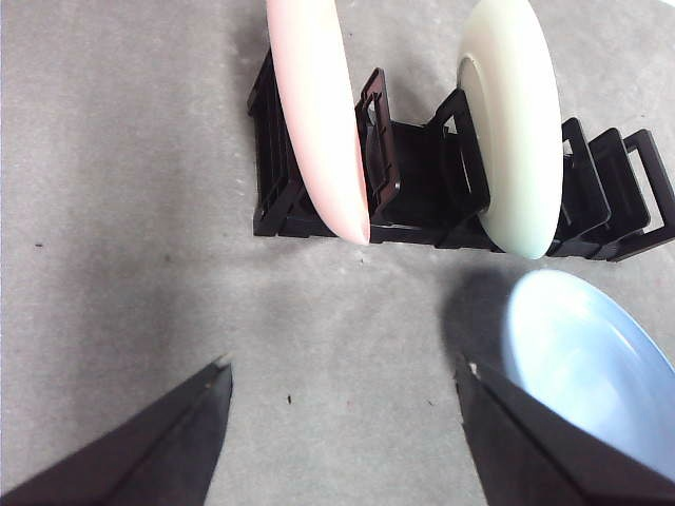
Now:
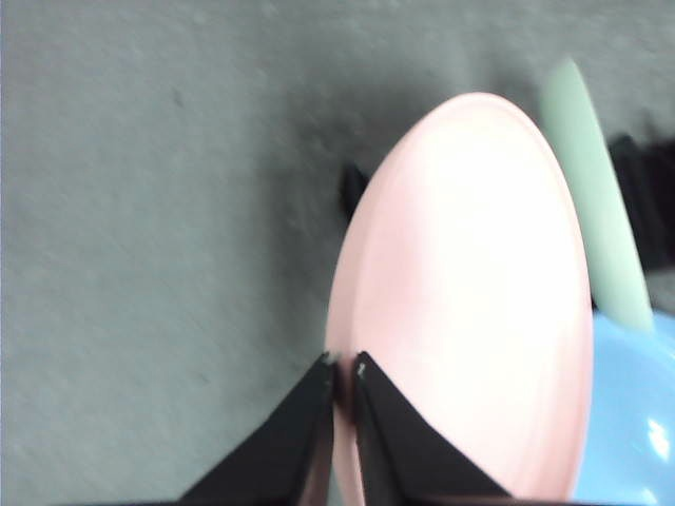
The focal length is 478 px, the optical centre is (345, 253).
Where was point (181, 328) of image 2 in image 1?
[22, 178]
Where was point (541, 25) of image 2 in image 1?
[445, 37]
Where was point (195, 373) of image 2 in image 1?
[27, 234]
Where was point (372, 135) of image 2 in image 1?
hidden
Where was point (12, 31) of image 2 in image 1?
out of view
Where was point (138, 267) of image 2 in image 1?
out of view
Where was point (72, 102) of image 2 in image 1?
out of view
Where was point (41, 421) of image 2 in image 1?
out of view
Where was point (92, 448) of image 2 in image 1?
out of view
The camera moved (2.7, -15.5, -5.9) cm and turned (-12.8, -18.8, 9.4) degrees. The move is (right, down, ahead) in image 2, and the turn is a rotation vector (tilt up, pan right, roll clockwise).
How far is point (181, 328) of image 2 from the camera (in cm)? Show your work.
Match in image 1: (22, 178)
Lens distortion: small
Corrected for the turn = (22, 178) rotated by (12.8, 18.8, -9.4) degrees = (191, 120)
Disparity in y = 120 - 328 = -208 px
Pixels from centre = 120 - 253 = -133 px
Depth = (focal length * move down - pixels from centre * move ahead) / disparity = (478 * (-15.5) - (-133) * (-5.9)) / (-208) = (-7409 - 784.7) / (-208) = -8193.7 / (-208) = 39.4 cm
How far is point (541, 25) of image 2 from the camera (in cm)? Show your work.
Match in image 1: (445, 37)
Lens distortion: small
Corrected for the turn = (445, 37) rotated by (12.8, 18.8, -9.4) degrees = (599, -186)
Disparity in y = -186 - 25 = -211 px
Pixels from centre = -186 - 253 = -439 px
Depth = (focal length * move down - pixels from centre * move ahead) / disparity = (478 * (-15.5) - (-439) * (-5.9)) / (-211) = (-7409 - 2590.1) / (-211) = -9999.1 / (-211) = 47.4 cm
